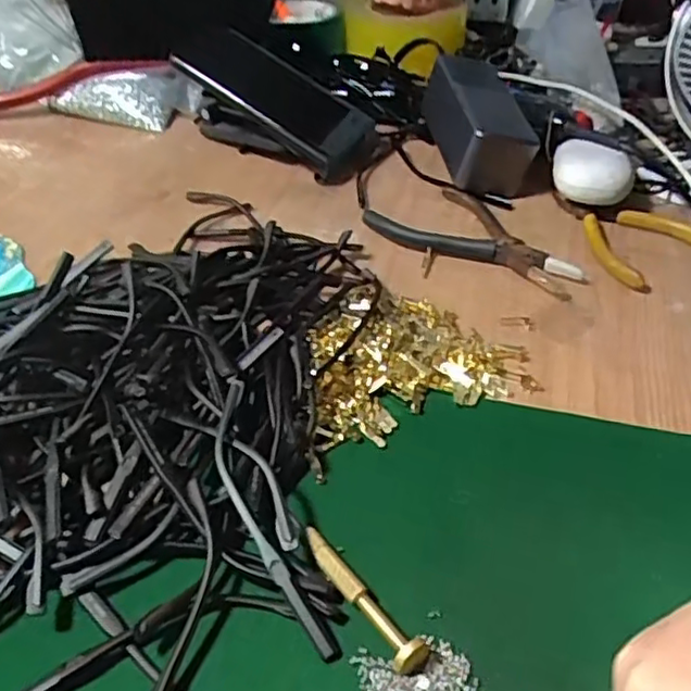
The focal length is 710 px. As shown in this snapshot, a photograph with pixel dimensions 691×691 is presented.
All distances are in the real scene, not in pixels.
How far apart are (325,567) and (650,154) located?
0.43 metres

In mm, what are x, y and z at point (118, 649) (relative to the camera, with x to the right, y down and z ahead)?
(-88, 118, 275)

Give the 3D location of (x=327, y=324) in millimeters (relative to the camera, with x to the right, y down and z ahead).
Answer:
(-11, -13, 423)

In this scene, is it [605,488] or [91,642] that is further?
[605,488]

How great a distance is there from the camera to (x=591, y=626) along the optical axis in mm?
286

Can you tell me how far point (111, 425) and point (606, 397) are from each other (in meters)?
0.26

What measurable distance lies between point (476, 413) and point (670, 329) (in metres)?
0.14

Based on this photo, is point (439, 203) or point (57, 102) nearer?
point (439, 203)

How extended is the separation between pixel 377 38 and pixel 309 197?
0.31 m

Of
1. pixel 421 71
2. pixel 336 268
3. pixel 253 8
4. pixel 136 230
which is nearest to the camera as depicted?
pixel 336 268

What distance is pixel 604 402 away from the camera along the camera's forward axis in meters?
0.38

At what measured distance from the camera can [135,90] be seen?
0.65m

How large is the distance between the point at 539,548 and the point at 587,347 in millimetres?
143

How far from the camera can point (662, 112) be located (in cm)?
64.4

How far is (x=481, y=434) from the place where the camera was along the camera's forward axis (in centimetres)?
36.1

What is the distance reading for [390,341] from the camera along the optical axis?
40.5 centimetres

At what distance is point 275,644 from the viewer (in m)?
0.28

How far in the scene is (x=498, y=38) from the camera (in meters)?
0.74

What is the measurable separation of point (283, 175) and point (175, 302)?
8.74 inches

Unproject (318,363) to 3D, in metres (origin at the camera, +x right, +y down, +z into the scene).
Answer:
(-0.015, 0.010, 0.389)

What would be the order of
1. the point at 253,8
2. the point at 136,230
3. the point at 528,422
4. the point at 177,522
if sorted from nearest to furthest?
1. the point at 177,522
2. the point at 528,422
3. the point at 136,230
4. the point at 253,8

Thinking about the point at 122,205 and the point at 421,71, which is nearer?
the point at 122,205

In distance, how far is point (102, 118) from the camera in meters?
0.66
